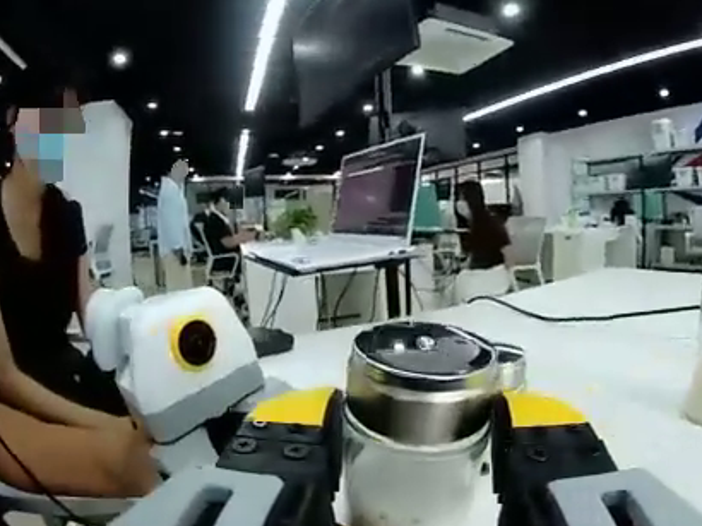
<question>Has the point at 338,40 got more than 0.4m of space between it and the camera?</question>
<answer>yes</answer>
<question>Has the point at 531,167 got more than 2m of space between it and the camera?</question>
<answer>yes</answer>
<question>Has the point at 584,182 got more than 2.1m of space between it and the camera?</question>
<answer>yes</answer>
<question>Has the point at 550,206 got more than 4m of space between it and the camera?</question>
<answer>yes</answer>
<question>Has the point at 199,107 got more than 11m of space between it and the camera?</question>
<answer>no</answer>
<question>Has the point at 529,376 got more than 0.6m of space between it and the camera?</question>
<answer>no</answer>
